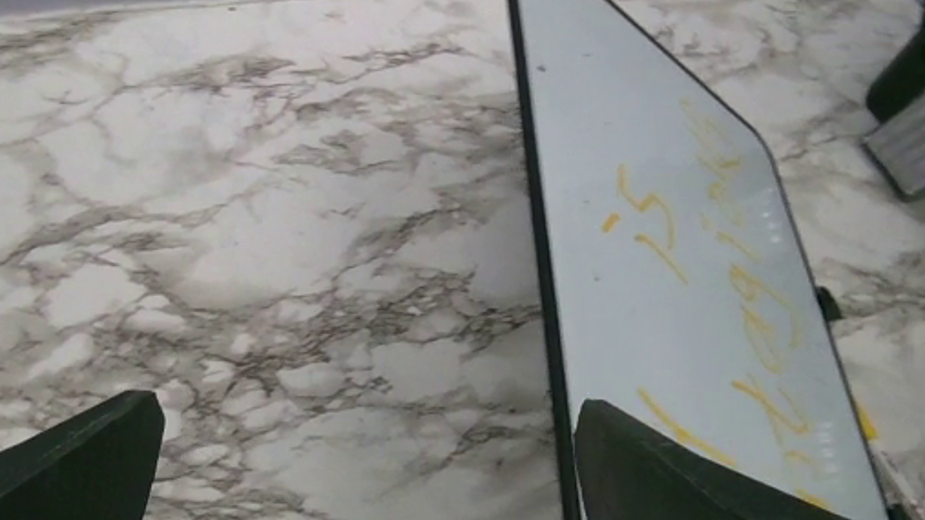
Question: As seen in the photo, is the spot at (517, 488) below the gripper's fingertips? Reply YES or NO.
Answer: YES.

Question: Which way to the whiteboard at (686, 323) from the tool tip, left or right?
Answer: Right.

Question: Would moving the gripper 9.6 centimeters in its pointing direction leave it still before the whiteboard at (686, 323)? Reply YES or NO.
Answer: YES.

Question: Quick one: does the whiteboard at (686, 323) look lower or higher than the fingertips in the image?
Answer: Higher.

